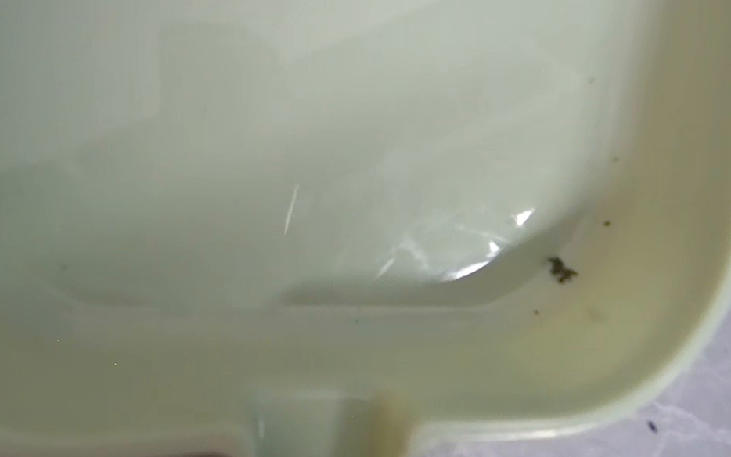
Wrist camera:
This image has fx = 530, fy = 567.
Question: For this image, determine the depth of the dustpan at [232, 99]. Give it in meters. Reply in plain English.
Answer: Looks like 0.08 metres.

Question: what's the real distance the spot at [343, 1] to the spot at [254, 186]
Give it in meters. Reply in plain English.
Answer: About 0.03 metres, straight-line.

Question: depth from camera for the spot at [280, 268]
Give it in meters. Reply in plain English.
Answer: The depth is 0.09 metres.

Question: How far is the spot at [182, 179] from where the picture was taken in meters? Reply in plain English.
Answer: 0.08 metres, roughly.

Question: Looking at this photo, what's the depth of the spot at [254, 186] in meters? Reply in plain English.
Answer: Looks like 0.09 metres.

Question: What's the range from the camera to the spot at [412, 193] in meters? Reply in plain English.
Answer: Looks like 0.09 metres.

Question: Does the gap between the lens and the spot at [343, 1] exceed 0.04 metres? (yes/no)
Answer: yes

